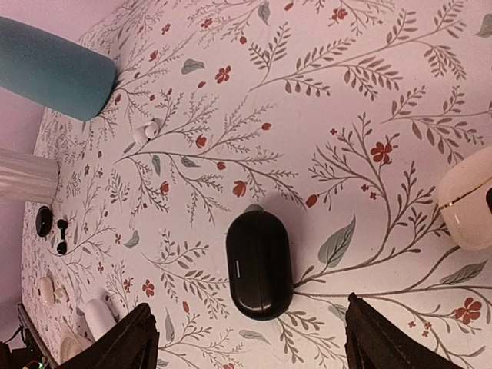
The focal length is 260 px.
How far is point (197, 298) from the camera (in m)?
0.19
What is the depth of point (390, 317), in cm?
11.8
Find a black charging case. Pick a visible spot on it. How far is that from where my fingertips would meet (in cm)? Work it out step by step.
Where the fingertips would meet: at (250, 317), depth ~ 9.3 cm
Black charging case: at (257, 240), depth ~ 14.5 cm
Ahead = object depth - fingertip depth = 14.5 - 9.3 = 5.2 cm
Right of the fingertips ~ 0.4 cm
Down from the fingertips ~ -2.0 cm
Total distance = sqrt(ahead**2 + right**2 + down**2) = sqrt(5.2**2 + 0.4**2 + (-2.0)**2) = 5.6 cm
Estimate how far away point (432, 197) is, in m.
0.12
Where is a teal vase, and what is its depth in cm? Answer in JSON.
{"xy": [48, 69], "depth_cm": 22.7}
